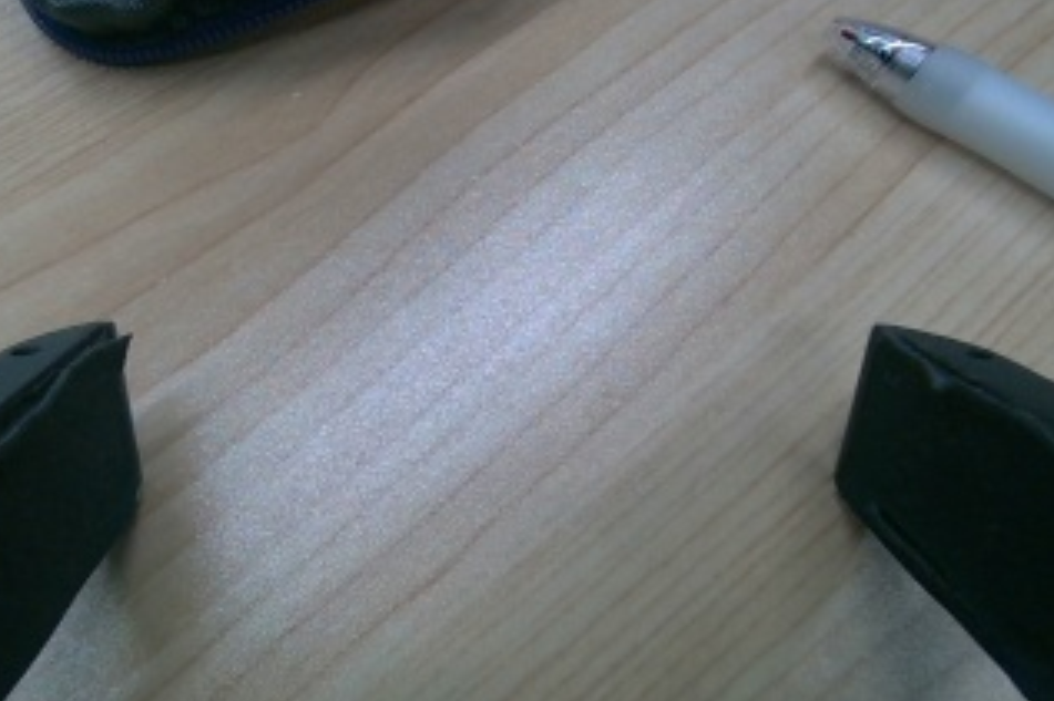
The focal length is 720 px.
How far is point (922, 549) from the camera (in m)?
0.076
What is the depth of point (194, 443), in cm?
9.8
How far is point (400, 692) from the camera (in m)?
0.087
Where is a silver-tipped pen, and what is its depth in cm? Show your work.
Pixel: (1002, 121)
Opposite edges: (981, 153), (1016, 82)
Size in the image = sqrt((1016 - 981)**2 + (153 - 82)**2) = 79 px
True size ~ 1.2 cm
Distance from the camera = focal length * true size / size in the image = 720 * 1.2 / 79 = 10.9 cm
